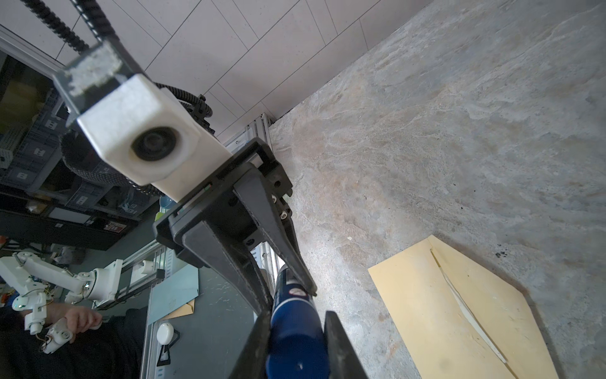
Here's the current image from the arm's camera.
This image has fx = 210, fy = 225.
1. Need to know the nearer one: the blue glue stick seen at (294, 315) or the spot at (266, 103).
blue glue stick seen at (294, 315)
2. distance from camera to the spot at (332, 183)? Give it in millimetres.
488
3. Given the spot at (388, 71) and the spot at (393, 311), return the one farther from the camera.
spot at (388, 71)
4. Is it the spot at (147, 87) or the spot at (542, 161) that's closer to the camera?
spot at (147, 87)
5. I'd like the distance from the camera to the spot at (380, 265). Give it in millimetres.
377
